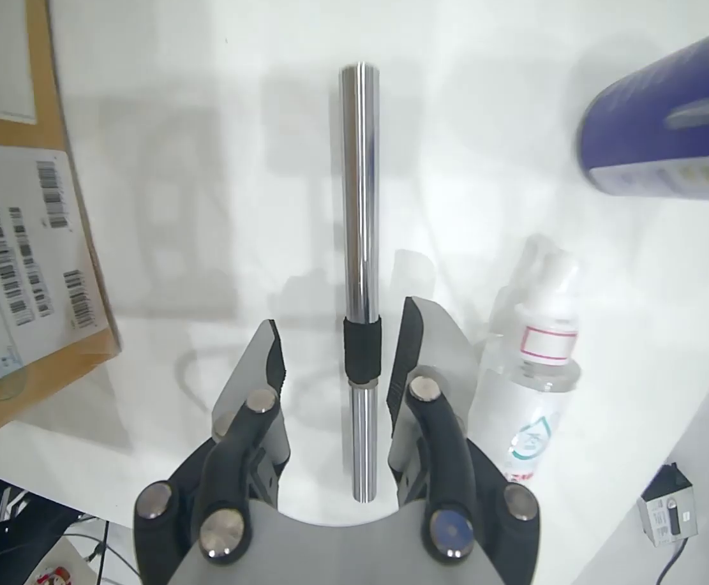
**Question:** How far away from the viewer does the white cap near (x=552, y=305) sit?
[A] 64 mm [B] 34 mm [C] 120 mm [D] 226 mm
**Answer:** C

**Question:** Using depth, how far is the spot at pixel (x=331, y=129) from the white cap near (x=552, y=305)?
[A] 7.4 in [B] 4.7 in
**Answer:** B

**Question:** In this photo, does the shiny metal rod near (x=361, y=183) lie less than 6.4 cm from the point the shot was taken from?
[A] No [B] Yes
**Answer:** A

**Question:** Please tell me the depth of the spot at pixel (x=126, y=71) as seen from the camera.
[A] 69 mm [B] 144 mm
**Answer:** B

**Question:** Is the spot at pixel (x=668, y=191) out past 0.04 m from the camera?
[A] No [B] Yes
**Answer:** B

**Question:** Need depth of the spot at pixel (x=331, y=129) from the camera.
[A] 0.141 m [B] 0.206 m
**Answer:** A

